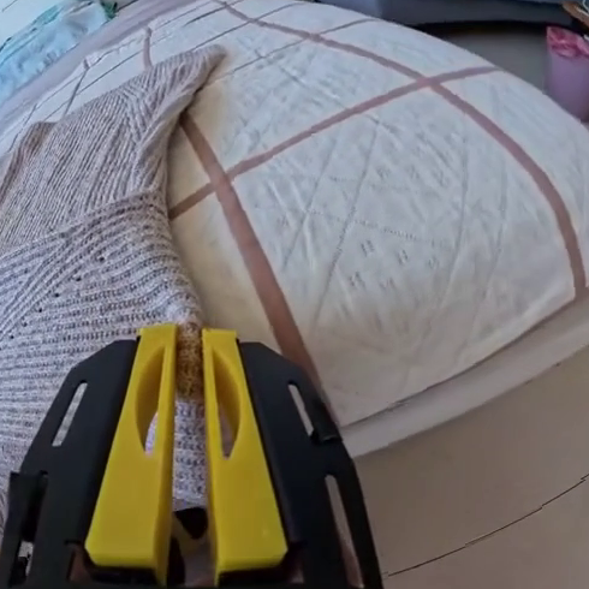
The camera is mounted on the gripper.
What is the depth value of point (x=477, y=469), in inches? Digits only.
23.0

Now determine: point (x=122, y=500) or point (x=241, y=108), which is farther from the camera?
point (x=241, y=108)

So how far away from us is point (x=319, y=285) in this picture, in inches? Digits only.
6.9

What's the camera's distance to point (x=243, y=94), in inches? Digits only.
11.8

